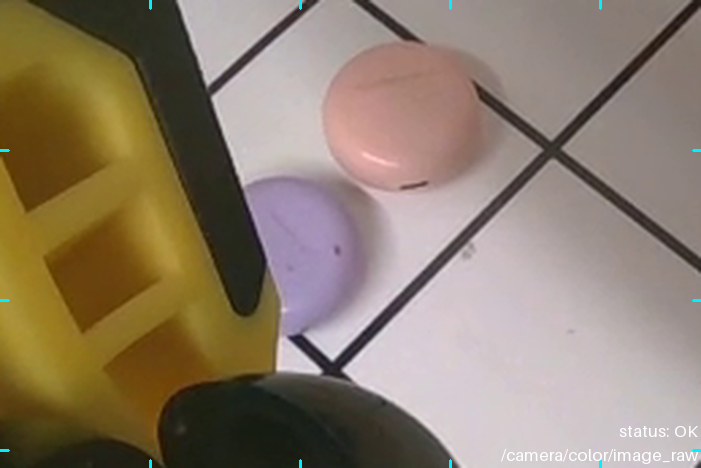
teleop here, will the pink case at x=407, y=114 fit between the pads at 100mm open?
yes
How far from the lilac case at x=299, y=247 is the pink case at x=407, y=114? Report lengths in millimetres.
Estimated: 54mm.
